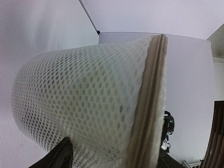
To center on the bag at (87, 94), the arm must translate left.
